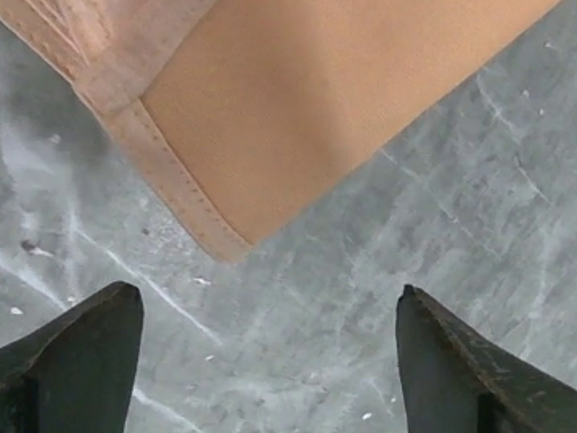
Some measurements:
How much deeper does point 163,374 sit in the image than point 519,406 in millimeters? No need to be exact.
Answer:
128 mm.
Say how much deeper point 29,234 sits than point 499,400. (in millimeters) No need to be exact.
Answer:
88 mm.
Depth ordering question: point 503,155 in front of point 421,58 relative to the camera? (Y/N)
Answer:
N.
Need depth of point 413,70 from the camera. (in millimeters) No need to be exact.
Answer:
143 mm.
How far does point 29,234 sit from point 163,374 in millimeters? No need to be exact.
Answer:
63 mm.
